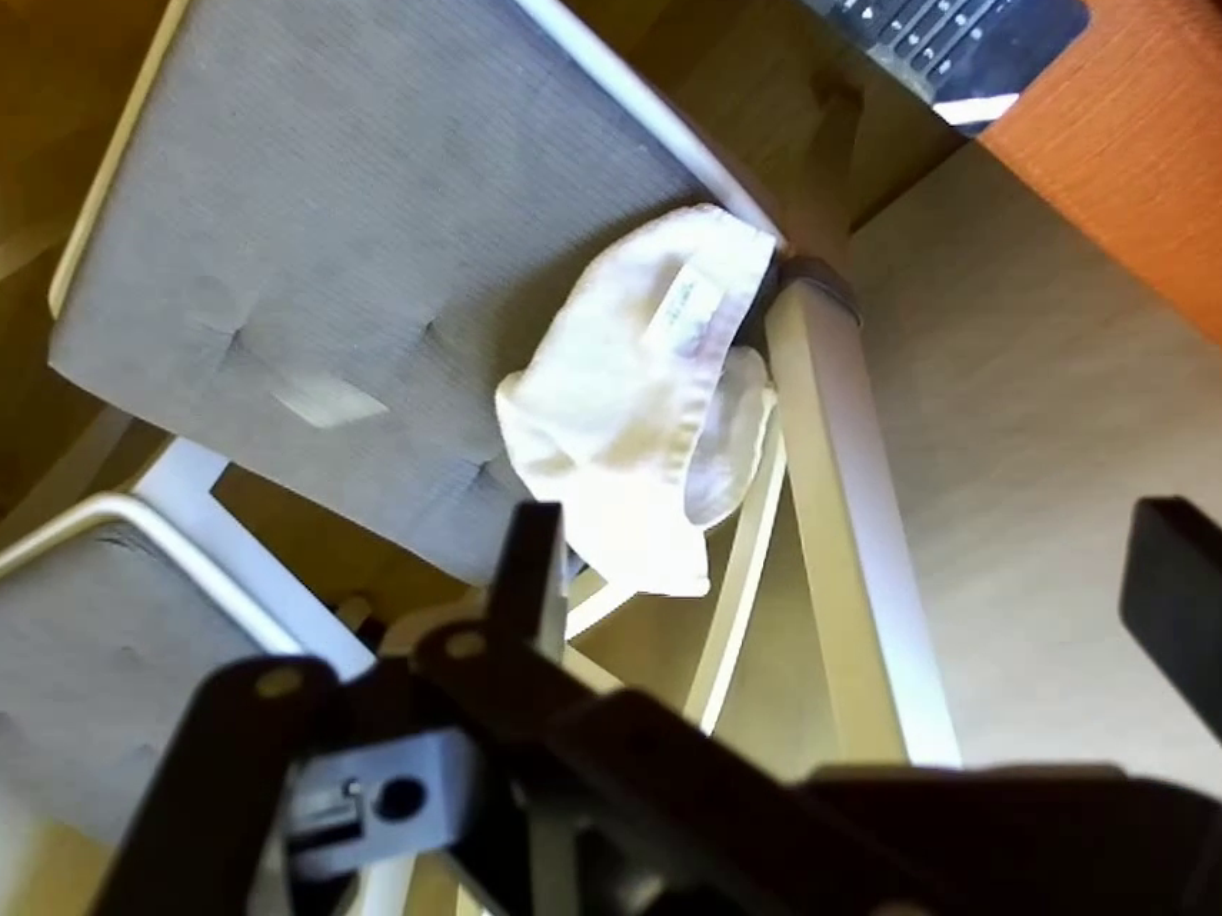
Could you estimate how far the back post is from the camera? Tell me briefly.
The depth is 0.497 m.

Grasp planning: width of the white towel? Tell me briefly.
0.143 m wide.

How long does the white towel measure from end to end? Tell me briefly.
I'd put the white towel at 0.229 m.

What is the distance between the camera and the white towel? Tell me briefly.
Looks like 0.606 m.

how far away is the chair from the camera in this shot
Tell me briefly.
The depth is 0.634 m.

